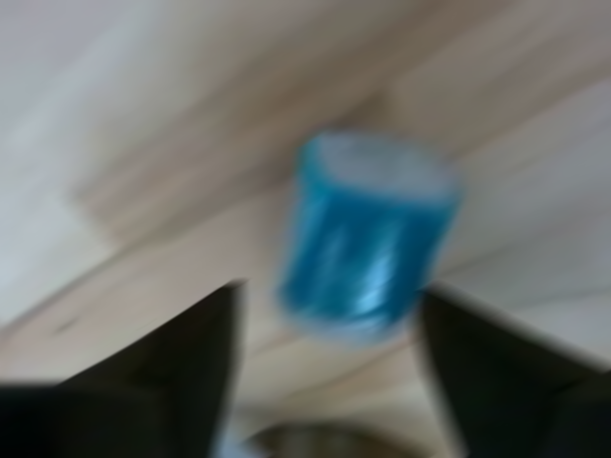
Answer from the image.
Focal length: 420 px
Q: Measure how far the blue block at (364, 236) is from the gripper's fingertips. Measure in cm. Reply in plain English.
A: From the fingertips, the distance to the blue block at (364, 236) comes to 3 centimeters.
